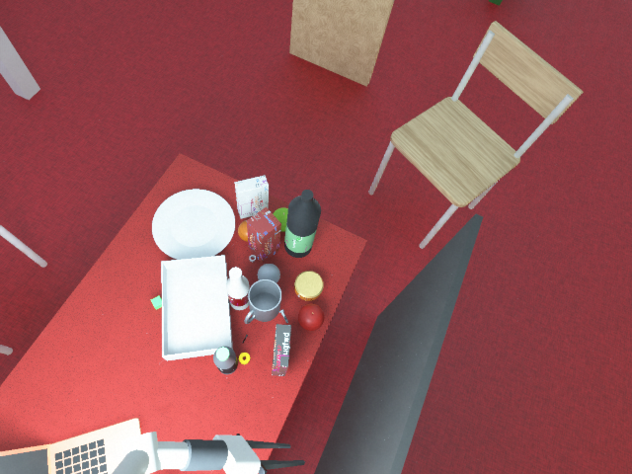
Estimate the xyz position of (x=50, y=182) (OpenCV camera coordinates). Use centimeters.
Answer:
(-127.5, -26.4, 205.7)

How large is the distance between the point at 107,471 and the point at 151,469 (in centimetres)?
49.5

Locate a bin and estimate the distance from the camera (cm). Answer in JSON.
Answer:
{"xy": [195, 307], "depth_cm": 122.3}

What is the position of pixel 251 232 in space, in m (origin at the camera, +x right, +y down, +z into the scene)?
(-0.179, -0.012, 1.184)

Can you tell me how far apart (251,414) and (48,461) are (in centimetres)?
48.2

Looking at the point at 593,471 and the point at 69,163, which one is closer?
the point at 593,471

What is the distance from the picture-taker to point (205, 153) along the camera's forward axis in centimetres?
222.3

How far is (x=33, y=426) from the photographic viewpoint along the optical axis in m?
1.06

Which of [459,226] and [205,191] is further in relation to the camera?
[459,226]

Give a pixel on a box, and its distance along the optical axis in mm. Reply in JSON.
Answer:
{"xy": [252, 196], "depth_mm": 1256}

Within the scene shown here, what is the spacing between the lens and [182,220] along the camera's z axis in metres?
1.33

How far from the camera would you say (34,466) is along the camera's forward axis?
0.97 metres

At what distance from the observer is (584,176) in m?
2.44

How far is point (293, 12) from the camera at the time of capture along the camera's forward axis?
91.84 inches

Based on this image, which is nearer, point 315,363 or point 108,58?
point 315,363

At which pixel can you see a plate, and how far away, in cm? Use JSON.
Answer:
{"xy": [194, 224], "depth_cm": 133.0}

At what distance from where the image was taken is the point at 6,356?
5.625 feet

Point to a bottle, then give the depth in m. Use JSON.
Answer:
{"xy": [225, 359], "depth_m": 1.024}

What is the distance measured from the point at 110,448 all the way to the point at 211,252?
1.847ft

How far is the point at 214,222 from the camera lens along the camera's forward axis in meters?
1.34

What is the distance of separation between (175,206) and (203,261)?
221 millimetres
